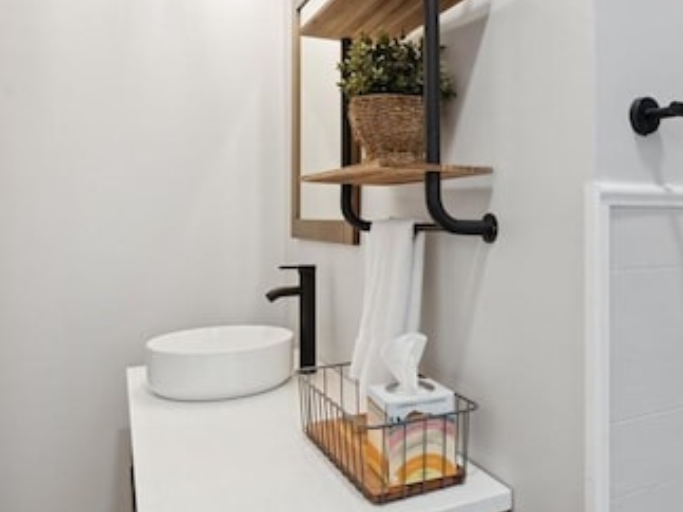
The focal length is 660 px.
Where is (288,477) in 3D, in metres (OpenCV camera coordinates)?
(-0.08, 0.37, 1.17)

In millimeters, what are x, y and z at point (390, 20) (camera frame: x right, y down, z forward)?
(96, -459, 1246)

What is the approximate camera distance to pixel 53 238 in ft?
7.23

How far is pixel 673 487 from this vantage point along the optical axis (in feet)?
2.98

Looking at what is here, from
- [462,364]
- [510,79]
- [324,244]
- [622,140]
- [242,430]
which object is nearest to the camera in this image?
[622,140]

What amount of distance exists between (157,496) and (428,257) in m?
0.61

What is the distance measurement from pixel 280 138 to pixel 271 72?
234mm

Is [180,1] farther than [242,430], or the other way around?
[180,1]

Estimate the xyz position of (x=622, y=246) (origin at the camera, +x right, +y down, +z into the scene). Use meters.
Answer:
(0.38, -0.01, 0.84)

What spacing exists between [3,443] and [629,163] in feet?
6.66

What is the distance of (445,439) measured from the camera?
1.06 metres

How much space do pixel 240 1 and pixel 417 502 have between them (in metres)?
1.87

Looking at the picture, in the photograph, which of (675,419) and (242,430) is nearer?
(675,419)

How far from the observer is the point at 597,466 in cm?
85

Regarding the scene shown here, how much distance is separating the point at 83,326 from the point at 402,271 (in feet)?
4.58

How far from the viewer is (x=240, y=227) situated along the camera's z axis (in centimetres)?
239

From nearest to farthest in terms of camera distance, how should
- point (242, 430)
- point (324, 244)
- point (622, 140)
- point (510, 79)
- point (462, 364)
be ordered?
point (622, 140), point (510, 79), point (462, 364), point (242, 430), point (324, 244)

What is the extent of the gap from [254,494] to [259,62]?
1643 mm

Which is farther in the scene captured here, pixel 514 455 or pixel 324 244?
pixel 324 244

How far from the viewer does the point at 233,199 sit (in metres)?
2.38

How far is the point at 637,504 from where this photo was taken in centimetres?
88

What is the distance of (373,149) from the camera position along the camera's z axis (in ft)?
3.65

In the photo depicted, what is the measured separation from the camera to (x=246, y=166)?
2.38m
